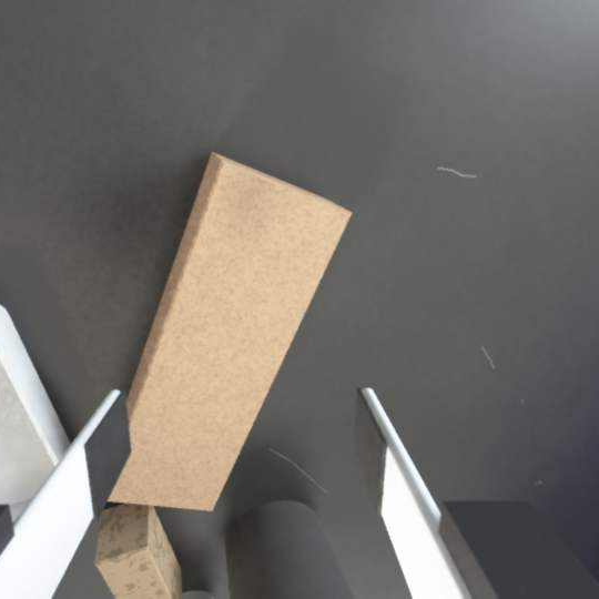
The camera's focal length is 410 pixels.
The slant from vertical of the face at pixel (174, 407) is 90 deg.
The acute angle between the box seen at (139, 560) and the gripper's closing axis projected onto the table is 80 deg.
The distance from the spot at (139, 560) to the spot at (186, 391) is 9.4 centimeters.
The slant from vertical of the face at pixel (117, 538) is 0 deg.
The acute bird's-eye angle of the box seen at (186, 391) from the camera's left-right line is 65 deg.
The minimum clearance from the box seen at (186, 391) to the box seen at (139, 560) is 2.4 centimeters.
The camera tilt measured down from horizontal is 60 deg.
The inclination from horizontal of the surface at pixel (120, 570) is 0 deg.
